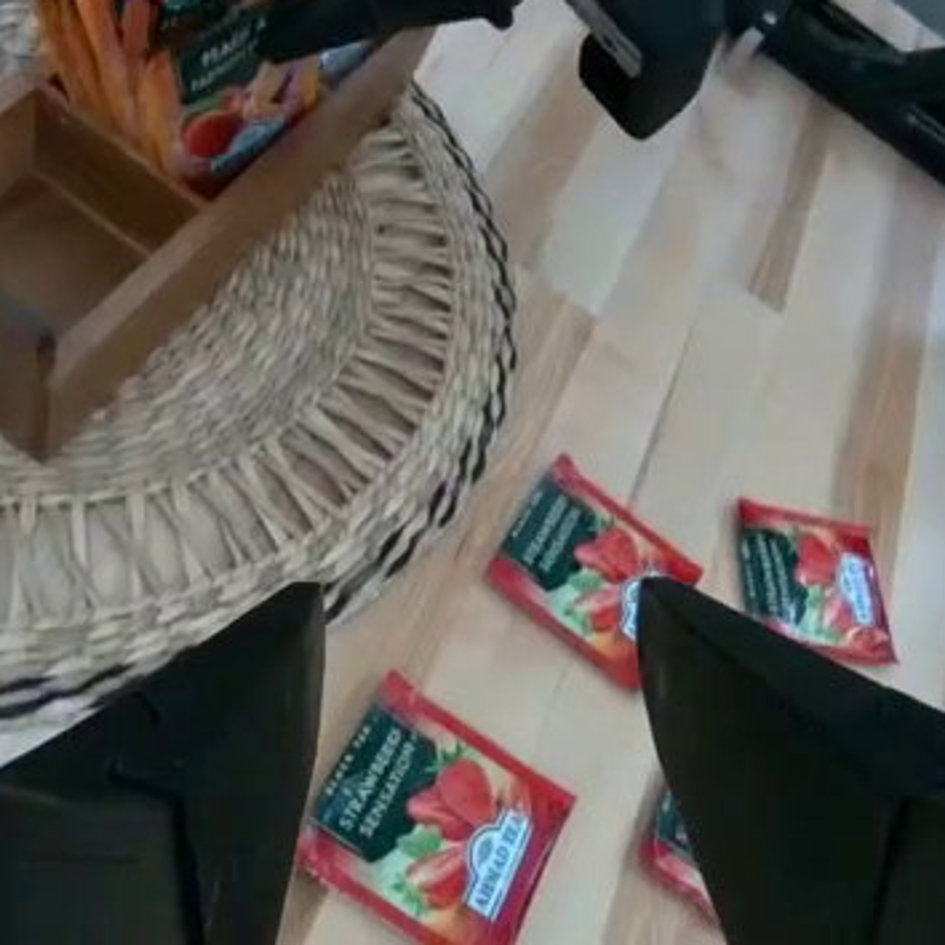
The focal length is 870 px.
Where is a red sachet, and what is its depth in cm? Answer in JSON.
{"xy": [431, 802], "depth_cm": 26.8}
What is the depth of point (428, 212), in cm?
37.7
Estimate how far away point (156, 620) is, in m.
0.261
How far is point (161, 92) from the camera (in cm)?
26.1
